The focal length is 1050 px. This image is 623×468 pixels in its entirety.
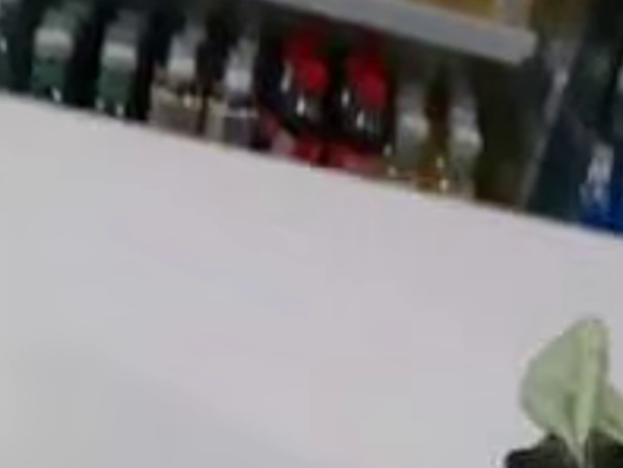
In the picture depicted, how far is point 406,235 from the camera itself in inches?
20.36

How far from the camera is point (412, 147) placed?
131.6cm

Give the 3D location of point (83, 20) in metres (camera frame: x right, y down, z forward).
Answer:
(-0.275, -0.267, 1.374)

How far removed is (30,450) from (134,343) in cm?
6.7

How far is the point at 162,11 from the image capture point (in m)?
1.461

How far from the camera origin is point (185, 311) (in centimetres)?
42.5

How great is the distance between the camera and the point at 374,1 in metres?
1.220

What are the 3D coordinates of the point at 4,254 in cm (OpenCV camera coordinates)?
(-11.5, 0.8, 43.3)

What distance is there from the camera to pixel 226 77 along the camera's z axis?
1.308 meters

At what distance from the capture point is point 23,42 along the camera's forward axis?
1.317 meters

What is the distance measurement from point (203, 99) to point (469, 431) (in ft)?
3.147

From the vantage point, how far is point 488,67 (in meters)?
1.449

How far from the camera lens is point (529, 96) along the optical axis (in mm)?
1243

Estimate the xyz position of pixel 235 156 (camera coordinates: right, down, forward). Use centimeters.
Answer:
(-3.6, -4.0, 54.7)
